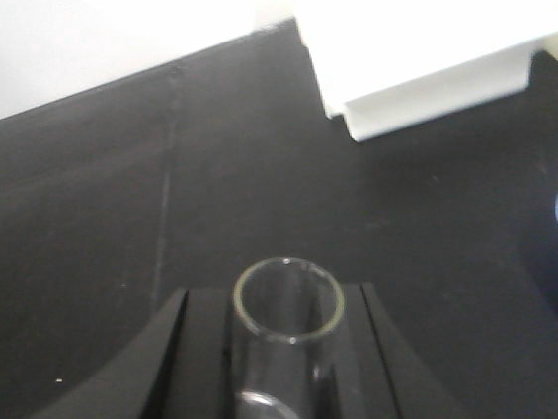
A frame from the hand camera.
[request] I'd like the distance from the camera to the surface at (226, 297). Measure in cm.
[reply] 10.1
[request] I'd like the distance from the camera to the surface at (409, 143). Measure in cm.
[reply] 36.0
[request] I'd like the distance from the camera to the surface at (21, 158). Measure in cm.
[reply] 54.6
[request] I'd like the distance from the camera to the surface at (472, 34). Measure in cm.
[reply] 31.8
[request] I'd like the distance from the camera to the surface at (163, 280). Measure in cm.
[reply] 34.2
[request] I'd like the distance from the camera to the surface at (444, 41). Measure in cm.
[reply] 32.2
